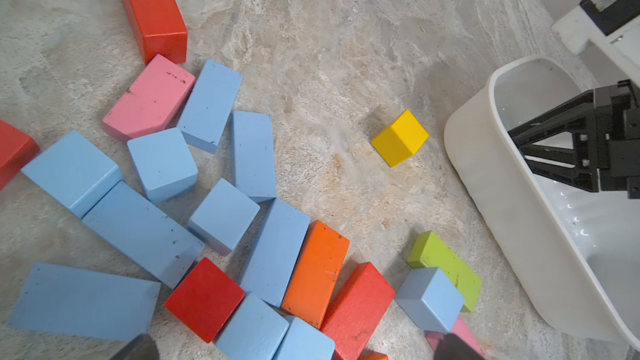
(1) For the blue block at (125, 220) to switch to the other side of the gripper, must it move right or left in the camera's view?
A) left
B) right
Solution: B) right
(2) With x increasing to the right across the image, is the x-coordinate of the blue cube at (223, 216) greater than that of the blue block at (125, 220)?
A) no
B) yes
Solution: B) yes
